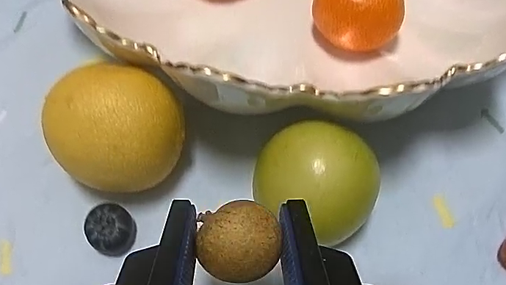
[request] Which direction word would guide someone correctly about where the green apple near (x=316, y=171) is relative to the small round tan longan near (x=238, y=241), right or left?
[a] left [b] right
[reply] b
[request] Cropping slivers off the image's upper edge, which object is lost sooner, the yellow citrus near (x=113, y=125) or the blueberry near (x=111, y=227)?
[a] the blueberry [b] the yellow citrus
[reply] b
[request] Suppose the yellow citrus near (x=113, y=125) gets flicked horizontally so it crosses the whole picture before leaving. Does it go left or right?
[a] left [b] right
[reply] b
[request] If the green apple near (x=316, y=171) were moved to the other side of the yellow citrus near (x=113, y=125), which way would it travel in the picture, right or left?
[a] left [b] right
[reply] a
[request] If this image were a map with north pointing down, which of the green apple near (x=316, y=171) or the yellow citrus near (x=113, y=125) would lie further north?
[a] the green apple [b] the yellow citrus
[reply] a
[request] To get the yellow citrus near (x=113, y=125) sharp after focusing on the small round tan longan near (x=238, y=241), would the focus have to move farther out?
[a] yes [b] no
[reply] a
